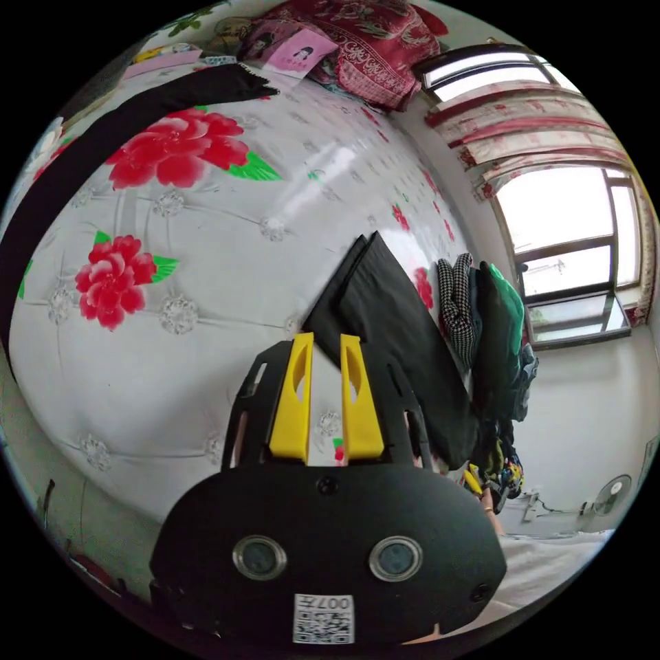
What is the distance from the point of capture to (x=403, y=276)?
0.400m

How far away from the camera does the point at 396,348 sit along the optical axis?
33.8 centimetres

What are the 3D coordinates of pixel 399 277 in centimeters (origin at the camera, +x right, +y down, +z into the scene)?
(13.7, -12.5, 38.3)

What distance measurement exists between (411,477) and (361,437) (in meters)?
0.024

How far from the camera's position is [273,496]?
0.042 metres

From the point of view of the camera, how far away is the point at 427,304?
488 millimetres

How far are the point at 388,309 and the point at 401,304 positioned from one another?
0.159 ft

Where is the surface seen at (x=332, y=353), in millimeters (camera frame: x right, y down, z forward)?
(-2, 21, 251)

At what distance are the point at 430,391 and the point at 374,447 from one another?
409mm

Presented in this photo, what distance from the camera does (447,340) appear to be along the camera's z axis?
559 millimetres

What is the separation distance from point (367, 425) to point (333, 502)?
0.033 meters

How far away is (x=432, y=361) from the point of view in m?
0.423

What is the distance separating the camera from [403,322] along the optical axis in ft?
1.194

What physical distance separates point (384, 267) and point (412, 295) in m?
0.105

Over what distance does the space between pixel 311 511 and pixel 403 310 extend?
1.224ft

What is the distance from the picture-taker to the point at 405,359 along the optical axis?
35.2 cm

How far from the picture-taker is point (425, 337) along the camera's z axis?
0.419m

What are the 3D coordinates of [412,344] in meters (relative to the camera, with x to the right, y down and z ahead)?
(0.161, 0.014, 0.376)
